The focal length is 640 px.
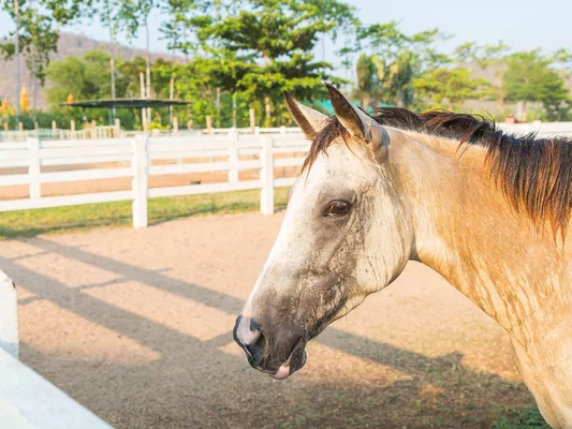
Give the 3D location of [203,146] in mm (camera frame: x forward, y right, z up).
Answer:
(11986, -1545, 1274)

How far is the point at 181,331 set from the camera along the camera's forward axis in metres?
5.16

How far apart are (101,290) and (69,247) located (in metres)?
2.16

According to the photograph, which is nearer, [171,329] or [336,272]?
[336,272]

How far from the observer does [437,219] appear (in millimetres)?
2077

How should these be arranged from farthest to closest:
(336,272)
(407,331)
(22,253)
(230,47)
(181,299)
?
(230,47)
(22,253)
(181,299)
(407,331)
(336,272)

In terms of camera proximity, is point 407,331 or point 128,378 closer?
point 128,378

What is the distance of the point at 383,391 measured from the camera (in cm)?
396

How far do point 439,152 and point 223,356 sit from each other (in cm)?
291

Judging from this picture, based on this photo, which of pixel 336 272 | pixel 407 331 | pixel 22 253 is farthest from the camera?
pixel 22 253

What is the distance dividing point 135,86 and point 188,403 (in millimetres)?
53090

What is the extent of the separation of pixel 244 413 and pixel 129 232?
20.4 feet

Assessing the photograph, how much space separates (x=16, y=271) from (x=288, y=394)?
4.32 metres

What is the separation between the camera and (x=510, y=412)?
12.0 feet

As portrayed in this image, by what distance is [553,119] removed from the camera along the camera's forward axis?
61.9 metres

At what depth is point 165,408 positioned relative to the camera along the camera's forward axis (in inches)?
147

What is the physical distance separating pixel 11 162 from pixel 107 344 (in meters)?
5.66

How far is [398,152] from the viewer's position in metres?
2.05

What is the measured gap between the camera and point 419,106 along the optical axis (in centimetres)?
5013

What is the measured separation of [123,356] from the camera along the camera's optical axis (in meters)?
4.60

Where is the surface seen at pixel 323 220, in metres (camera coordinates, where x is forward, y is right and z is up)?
(1.95, 0.11, -0.02)

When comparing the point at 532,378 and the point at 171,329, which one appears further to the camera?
the point at 171,329

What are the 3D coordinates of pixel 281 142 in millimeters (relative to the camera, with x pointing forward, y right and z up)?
(14267, -96, 1608)
